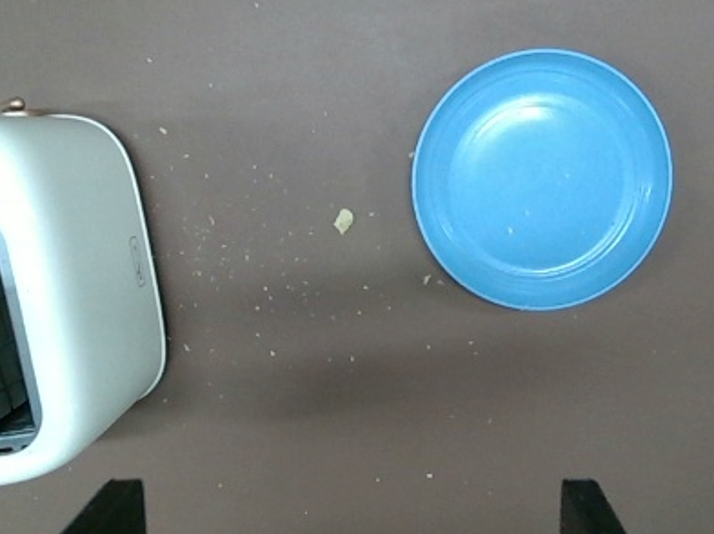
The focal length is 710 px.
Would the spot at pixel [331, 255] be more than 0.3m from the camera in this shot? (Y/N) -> Y.
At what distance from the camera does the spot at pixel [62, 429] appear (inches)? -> 17.0in.
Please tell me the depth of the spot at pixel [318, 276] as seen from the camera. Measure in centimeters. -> 57.0cm.
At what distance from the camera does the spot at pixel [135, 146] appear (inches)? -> 22.0in.
